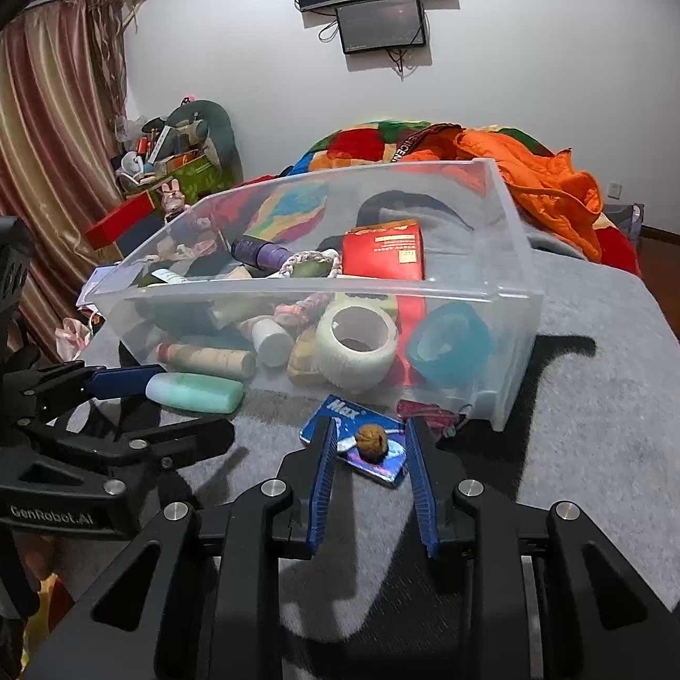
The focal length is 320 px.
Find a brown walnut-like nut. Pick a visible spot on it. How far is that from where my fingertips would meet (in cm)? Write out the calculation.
Where the fingertips would meet: pixel (369, 436), depth ≈ 12.9 cm
Brown walnut-like nut: pixel (370, 441), depth ≈ 12.4 cm
Ahead = object depth − fingertip depth = 12.4 − 12.9 = -0.5 cm
Right of the fingertips ≈ 0.0 cm
Down from the fingertips ≈ 0.1 cm
Straight-line distance = √(ahead² + right² + down²) = √((-0.5)² + 0.0² + 0.1²) = 0.5 cm
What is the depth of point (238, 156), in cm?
162.9
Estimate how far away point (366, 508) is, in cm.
11.9
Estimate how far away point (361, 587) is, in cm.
9.4
